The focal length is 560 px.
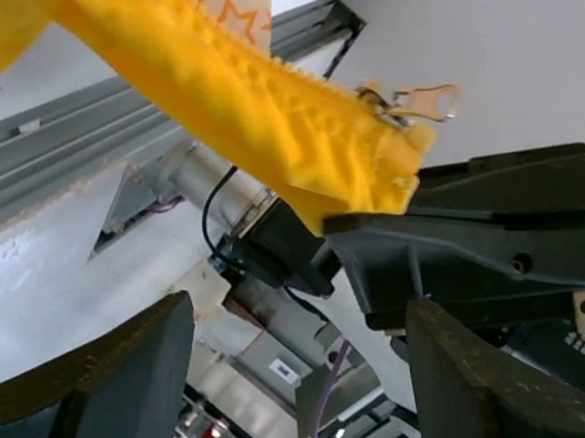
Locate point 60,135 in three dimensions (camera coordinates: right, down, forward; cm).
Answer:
(-13.4, -4.8, 33.0)

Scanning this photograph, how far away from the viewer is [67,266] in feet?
1.476

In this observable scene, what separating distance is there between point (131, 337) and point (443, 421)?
6.2cm

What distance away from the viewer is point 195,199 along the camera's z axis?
19.27 inches

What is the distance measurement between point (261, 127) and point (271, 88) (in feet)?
0.037

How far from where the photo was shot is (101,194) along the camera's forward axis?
0.407 metres

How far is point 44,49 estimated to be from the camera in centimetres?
24.9

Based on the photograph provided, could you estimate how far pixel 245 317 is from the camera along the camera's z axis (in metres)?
1.006

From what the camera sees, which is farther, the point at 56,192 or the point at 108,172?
the point at 108,172

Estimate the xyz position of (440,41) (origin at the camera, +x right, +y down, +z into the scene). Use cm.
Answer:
(17.5, -20.9, 65.4)

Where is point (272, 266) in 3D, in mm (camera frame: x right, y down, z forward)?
(-16, 40, 462)

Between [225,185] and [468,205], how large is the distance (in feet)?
0.995

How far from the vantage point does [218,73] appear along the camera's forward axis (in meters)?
0.142

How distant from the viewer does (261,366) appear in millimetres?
6424

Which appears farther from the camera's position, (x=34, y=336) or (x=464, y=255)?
(x=34, y=336)

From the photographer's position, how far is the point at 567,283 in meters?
0.203

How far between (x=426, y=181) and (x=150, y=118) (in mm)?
252

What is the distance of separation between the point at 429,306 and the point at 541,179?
4.42 inches

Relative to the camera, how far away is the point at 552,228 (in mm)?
212

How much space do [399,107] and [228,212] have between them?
0.334 metres

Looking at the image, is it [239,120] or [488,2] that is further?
[488,2]

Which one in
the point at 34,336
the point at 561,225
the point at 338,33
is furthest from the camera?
the point at 338,33

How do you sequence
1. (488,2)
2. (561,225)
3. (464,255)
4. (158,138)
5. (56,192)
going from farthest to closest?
1. (488,2)
2. (158,138)
3. (56,192)
4. (561,225)
5. (464,255)
